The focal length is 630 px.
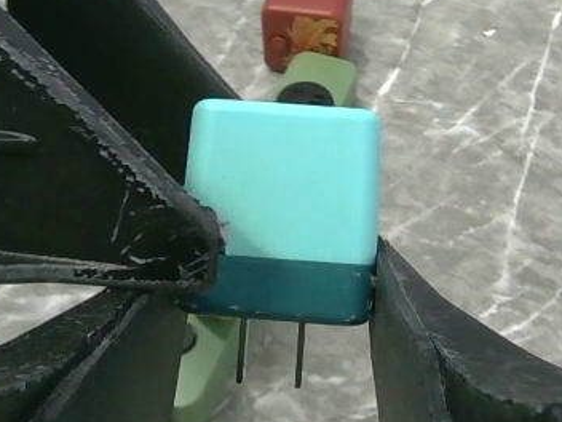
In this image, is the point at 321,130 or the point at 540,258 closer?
the point at 321,130

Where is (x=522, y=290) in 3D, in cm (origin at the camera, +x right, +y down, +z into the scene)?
(13.5, 4.4, 34.8)

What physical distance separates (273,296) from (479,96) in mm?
353

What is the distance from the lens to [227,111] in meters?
0.128

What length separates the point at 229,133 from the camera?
0.128 m

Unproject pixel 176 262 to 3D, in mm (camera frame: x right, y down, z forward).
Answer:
(-18, 9, 108)

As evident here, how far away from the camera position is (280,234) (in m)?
0.126

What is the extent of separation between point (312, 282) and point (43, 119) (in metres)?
0.059

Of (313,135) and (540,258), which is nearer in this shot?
(313,135)

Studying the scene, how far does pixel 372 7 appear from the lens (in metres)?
0.496

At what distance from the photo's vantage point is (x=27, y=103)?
0.330 ft

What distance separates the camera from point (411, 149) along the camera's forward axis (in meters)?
0.410

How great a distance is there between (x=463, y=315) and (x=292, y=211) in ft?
0.136

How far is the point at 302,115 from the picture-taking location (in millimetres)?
128

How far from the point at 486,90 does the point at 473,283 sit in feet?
0.518

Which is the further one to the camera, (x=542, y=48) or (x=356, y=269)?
(x=542, y=48)

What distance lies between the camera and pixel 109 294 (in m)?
0.111

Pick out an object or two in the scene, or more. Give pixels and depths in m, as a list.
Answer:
- red block (307,5): 0.410 m
- green block (310,85): 0.403 m
